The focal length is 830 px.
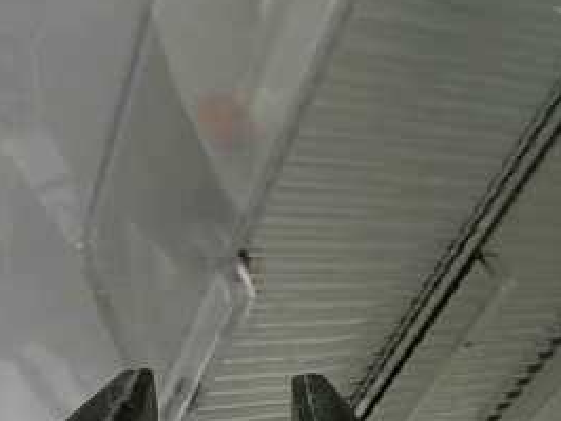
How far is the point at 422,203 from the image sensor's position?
14.5cm

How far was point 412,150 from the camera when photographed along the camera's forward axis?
0.136 meters

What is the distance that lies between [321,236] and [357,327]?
0.093 feet

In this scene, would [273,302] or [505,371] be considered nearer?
[273,302]

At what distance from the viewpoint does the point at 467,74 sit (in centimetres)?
13.1

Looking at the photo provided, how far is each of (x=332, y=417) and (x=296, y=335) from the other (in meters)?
0.042

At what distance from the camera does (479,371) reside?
0.191 metres

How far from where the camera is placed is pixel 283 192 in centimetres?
13.1

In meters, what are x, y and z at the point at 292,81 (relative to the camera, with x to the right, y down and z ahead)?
(0.002, -0.019, 0.124)

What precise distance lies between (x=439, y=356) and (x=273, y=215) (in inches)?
2.58

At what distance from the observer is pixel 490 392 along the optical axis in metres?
0.201

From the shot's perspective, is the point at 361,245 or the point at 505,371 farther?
the point at 505,371

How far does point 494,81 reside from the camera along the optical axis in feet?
0.442

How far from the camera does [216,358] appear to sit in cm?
15.1

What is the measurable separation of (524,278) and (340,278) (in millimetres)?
45

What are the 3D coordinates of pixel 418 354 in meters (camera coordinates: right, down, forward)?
(0.029, 0.031, 0.176)

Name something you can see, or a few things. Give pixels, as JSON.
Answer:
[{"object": "clear plastic box", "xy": [100, 102]}]
